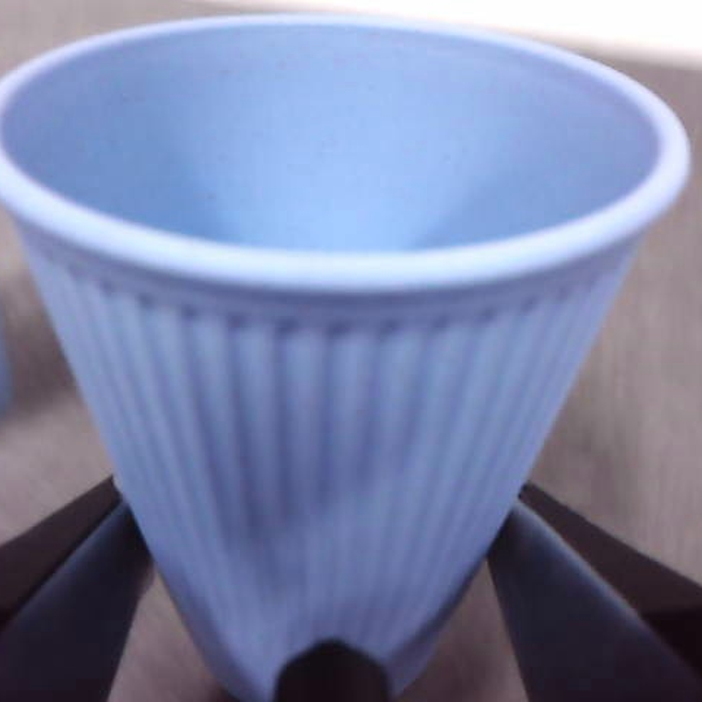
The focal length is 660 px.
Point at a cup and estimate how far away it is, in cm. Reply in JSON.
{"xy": [331, 244], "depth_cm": 11.6}
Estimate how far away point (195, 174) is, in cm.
10.4
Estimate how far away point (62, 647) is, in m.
0.089
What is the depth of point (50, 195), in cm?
5.6
